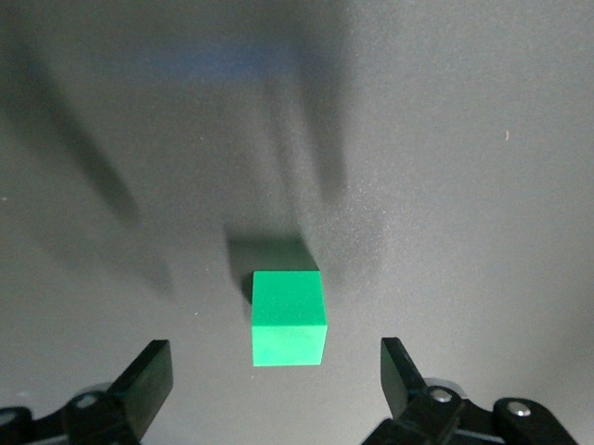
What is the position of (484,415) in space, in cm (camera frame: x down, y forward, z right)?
(5.4, 10.2, 5.3)

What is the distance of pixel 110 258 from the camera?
0.173 meters

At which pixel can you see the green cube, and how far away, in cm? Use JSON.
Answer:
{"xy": [289, 318], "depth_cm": 16.7}

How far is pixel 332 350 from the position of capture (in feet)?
0.781

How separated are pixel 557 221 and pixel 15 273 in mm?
267

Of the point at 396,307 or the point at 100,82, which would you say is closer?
the point at 100,82

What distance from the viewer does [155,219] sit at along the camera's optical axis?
159 millimetres

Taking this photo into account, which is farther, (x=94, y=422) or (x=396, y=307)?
(x=396, y=307)

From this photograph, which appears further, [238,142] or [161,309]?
[161,309]

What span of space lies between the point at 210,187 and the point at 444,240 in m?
0.115

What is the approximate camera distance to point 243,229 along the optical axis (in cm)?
16.6

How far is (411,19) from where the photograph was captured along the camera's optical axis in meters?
0.114

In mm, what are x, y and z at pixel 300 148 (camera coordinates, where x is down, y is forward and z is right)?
(-30, 141, 0)

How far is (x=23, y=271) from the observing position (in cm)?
17.5

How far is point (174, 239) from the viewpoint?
0.551ft

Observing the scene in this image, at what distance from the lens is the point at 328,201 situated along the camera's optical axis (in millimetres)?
159

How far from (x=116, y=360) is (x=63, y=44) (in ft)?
0.626

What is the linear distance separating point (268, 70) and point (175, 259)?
0.331 feet
